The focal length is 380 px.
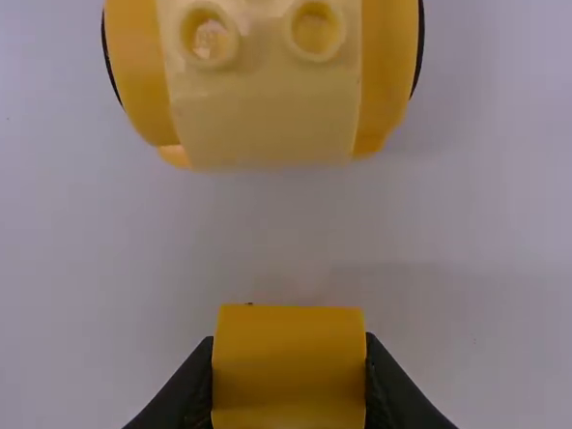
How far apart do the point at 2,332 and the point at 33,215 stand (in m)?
0.04

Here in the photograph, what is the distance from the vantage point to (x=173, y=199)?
105mm

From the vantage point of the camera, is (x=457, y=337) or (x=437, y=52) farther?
(x=457, y=337)

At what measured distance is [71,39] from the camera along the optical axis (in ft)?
0.30

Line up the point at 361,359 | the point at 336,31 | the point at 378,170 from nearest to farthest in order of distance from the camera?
the point at 336,31
the point at 361,359
the point at 378,170

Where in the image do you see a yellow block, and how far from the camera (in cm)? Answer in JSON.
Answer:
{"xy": [287, 367], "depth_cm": 8.0}

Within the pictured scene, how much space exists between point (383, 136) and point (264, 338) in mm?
50

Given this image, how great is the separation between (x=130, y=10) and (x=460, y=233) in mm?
98

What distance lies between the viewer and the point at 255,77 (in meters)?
0.06

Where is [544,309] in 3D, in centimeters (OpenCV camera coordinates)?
(8.1, 3.0, 11.7)

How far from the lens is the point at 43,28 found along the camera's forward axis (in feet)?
0.30

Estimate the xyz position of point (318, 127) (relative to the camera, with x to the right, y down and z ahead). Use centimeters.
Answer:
(0.6, -1.6, 6.9)

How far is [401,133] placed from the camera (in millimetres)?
101

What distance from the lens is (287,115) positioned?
0.07m

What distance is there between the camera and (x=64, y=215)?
107 mm

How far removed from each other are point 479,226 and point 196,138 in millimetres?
84

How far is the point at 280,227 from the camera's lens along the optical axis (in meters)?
0.11

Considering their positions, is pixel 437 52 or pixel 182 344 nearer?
pixel 437 52
